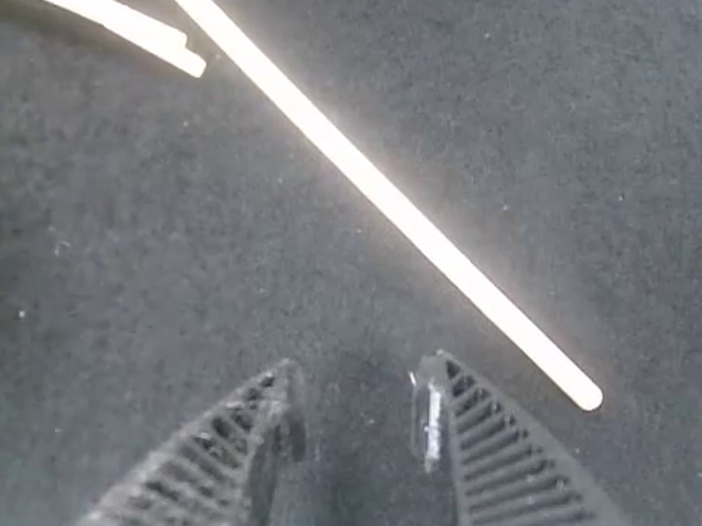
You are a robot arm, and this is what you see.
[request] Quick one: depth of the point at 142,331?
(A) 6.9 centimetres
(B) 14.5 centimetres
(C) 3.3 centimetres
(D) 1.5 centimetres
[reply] (B)
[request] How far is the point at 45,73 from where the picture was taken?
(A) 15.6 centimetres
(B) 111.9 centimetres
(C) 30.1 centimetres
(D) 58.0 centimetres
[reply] (A)
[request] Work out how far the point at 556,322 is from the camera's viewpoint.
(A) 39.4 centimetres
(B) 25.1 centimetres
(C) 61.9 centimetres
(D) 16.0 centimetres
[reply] (D)
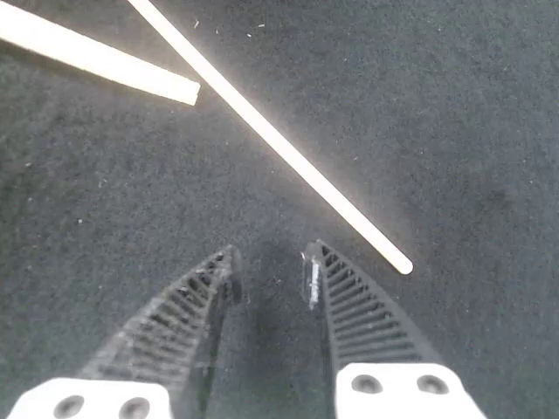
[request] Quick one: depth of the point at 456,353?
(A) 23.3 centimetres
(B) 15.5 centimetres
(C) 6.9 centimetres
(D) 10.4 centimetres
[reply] (B)
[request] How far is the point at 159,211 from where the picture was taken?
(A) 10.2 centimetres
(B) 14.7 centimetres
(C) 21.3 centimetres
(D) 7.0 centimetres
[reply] (B)
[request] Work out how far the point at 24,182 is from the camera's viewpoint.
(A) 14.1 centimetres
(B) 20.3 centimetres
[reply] (A)
